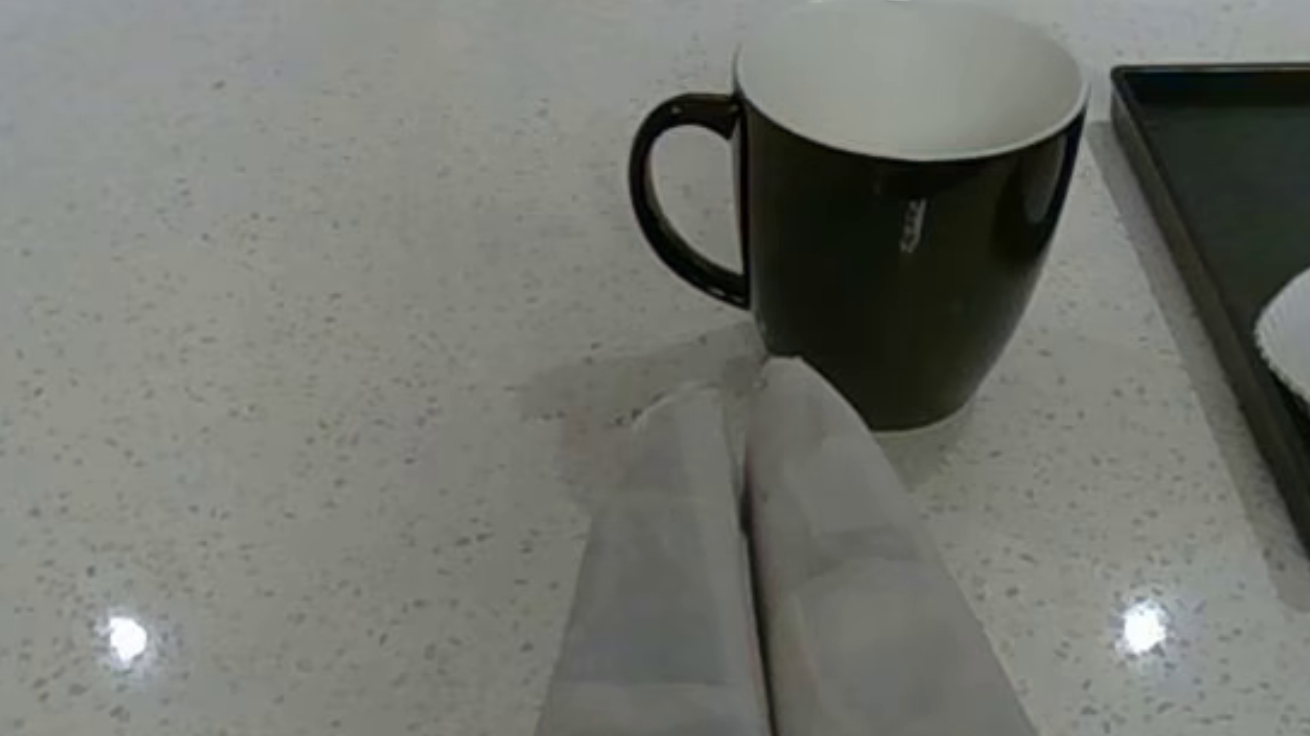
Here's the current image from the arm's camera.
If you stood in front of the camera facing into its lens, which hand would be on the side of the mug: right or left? left
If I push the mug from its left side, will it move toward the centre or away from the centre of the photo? away from the centre
